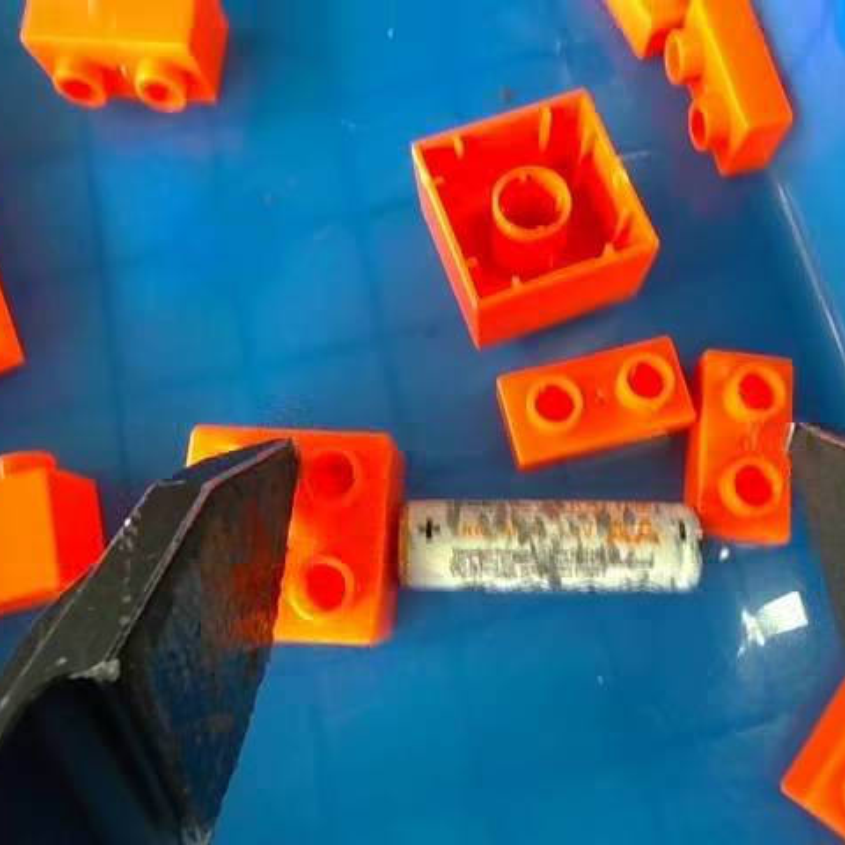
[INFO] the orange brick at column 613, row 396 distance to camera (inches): 4
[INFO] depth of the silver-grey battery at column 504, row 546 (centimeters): 11
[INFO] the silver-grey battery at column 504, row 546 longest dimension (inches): 2
